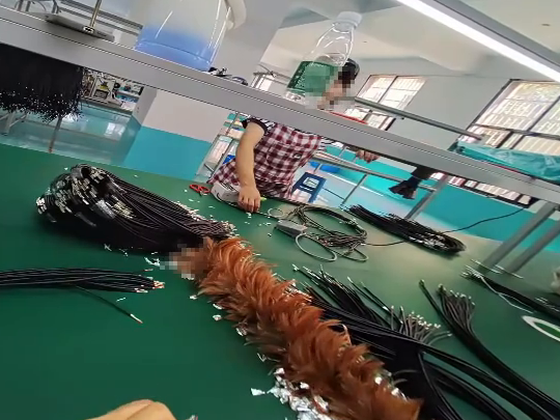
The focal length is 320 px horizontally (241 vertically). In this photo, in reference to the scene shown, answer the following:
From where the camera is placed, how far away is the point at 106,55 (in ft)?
0.99

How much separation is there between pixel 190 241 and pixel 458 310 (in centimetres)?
78.1

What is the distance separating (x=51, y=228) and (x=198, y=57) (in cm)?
49.9

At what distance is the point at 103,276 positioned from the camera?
1.618 ft

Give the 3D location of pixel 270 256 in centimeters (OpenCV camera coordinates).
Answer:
(-3.1, 16.0, 93.7)

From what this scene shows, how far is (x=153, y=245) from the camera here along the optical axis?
2.195ft

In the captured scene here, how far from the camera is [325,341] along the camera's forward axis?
56.3 cm

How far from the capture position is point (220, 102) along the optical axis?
412mm

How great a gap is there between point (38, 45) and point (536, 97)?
39.225 feet

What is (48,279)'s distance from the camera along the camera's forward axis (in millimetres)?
419

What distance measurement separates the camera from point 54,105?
148.8 cm

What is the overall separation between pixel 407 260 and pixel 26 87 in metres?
2.02

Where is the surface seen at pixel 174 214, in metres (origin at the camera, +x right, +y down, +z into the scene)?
(-0.262, 0.023, 0.817)

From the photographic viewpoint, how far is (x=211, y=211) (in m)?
1.06

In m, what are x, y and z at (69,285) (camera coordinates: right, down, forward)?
(-0.312, 0.161, 0.453)

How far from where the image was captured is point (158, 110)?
71.95 inches
